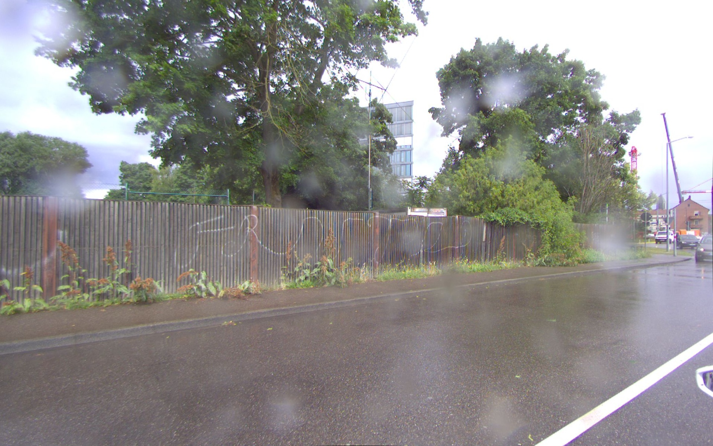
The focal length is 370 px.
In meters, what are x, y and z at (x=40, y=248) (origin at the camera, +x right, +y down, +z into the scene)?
(-6.06, 0.42, 6.96)

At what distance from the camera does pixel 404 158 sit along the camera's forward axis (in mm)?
79725

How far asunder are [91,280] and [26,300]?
1.00 metres

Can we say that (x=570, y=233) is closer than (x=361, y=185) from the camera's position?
Yes

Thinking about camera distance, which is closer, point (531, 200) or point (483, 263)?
point (483, 263)

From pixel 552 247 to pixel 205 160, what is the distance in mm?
16358

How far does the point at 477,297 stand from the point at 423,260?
3303mm

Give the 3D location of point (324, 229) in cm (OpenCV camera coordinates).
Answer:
(-101, 10, 1065)

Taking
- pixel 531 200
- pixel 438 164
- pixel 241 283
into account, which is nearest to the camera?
pixel 241 283

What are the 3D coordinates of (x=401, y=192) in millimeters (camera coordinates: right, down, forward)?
(4271, -3188, 36542)

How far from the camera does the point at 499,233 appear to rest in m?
15.5

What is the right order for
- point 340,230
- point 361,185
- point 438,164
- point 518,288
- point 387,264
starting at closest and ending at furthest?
point 340,230
point 387,264
point 518,288
point 438,164
point 361,185

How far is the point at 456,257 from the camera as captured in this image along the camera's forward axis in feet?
46.1

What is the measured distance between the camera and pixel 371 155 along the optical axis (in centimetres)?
3034

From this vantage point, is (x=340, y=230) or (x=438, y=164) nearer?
(x=340, y=230)

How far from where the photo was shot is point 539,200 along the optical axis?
66.3ft

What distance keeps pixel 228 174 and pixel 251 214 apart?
1181 cm

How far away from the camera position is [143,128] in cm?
1307

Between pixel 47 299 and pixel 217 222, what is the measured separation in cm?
345

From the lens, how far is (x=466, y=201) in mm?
19795

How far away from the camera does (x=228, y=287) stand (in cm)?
893

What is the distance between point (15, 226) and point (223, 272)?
390 cm

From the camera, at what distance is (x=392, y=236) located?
1211 cm
